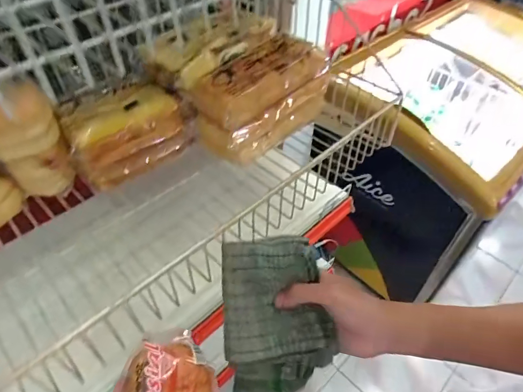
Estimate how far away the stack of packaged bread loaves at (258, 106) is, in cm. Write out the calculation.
Edge pixels: (198, 137), (326, 57)
Physical size: about 25.8 cm
Size in pixels = sqrt((326 - 198)^2 + (137 - 57)^2) = 151 px
Focal length: about 370 px
Distance = focal length * physical size / size in pixels = 370 * 25.8 / 151 = 63.2 cm
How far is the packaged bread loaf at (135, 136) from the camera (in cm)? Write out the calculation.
Edge pixels: (72, 158), (185, 104)
Physical size: about 19.7 cm
Size in pixels = sqrt((185 - 72)^2 + (158 - 104)^2) = 125 px
Distance = focal length * physical size / size in pixels = 370 * 19.7 / 125 = 58.3 cm
